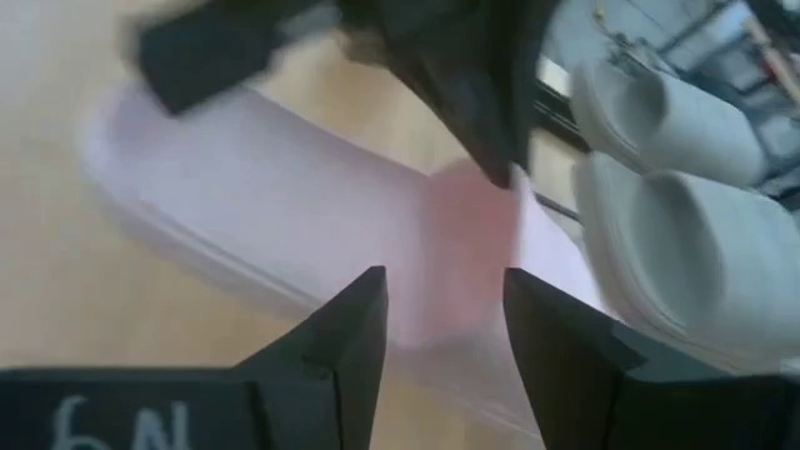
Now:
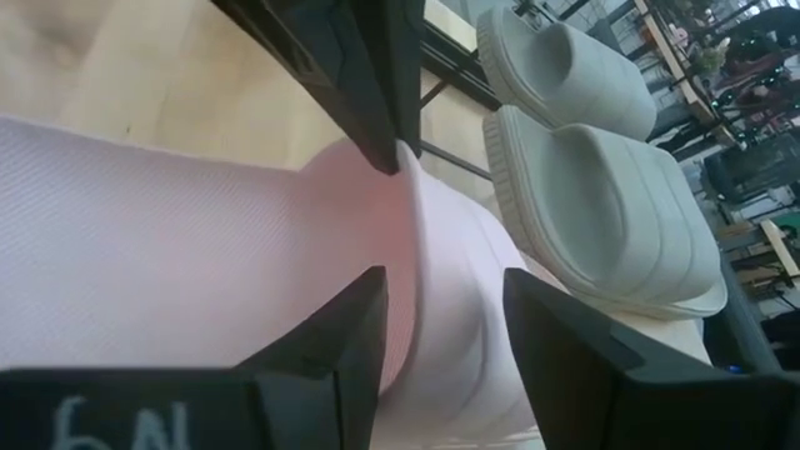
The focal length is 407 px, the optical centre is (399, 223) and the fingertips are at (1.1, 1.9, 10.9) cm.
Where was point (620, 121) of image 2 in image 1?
[720, 169]
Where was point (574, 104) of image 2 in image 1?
[668, 151]
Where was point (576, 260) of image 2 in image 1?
[667, 305]
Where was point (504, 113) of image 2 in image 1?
[593, 159]
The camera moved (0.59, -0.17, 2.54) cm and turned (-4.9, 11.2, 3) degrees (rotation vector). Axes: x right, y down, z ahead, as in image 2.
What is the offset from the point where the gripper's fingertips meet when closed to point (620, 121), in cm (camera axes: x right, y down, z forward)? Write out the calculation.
In image 1: (720, 169)
Lens distortion: small, but the shift is too small to rely on once the turn is undone
Depth ≈ 26.9 cm
Right of the camera ≈ 14.8 cm
Down from the camera ≈ -6.8 cm
From the fingertips = (right, down, depth) − fingertips = (14.8, -6.8, 26.9) − (1.1, 1.9, 10.9) = (13.7, -8.7, 16.0) cm
Between the fingers? no
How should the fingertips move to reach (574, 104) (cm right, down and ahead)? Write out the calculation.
In image 1: (668, 151)
Lens distortion: small
Corrected for the turn = (668, 151) rotated by (4.9, -11.2, -3) degrees = (565, 112)
Shift in x = 565 − 574 = -9 px, too small to triangulate
Depth ≈ 26.1 cm
Right of the camera = (x − centre x) × depth ÷ focal length = (574 − 399) × 26.1 ÷ 407 = 11.2 cm
Down from the camera = (y − centre y) × depth ÷ focal length = (104 − 223) × 26.1 ÷ 407 = -7.6 cm
From the fingertips = (right, down, depth) − fingertips = (11.2, -7.6, 26.1) − (1.1, 1.9, 10.9) = (10.1, -9.5, 15.2) cm
Between the fingers? no
